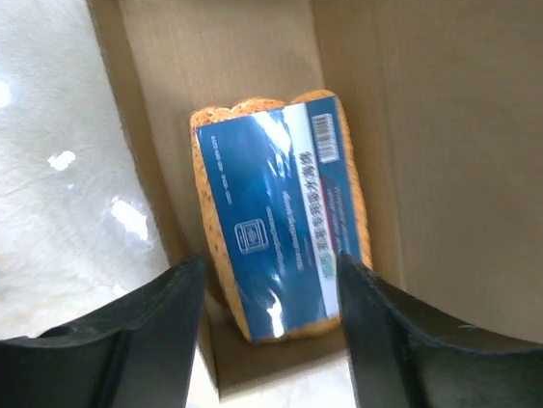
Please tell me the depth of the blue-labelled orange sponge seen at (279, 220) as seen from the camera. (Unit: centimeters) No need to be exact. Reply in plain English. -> It's roughly 17 cm from the lens.
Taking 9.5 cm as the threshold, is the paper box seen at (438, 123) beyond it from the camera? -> Yes
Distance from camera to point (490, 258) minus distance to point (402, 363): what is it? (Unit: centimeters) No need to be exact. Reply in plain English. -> It's 4 cm farther away.
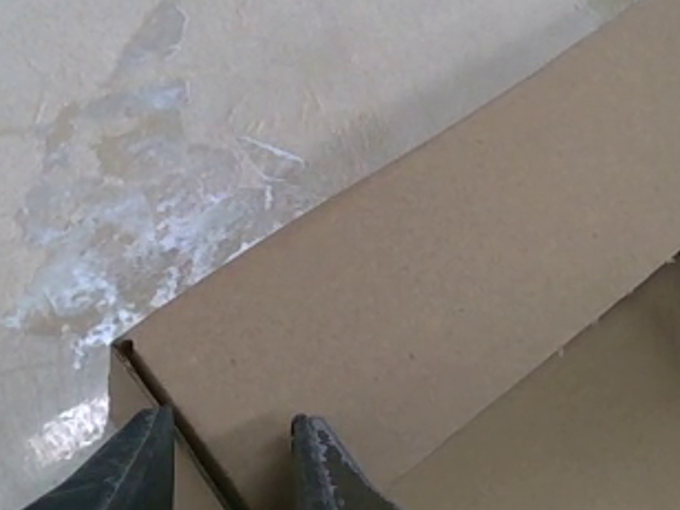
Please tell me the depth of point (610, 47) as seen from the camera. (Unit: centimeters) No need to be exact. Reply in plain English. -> It's roughly 19 cm from the lens.
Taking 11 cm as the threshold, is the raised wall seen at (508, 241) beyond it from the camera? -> Yes
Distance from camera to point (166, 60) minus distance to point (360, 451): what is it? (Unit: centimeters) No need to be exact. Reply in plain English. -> It's 12 cm farther away.
